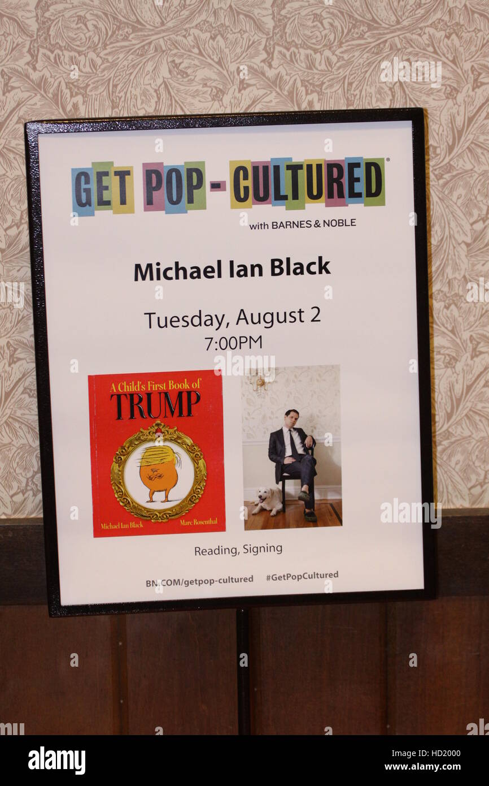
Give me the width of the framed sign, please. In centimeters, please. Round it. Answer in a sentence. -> I'd estimate 47 cm.
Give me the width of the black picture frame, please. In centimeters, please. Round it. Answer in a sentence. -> I'd estimate 47 cm.
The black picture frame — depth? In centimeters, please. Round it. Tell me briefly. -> About 84 cm.
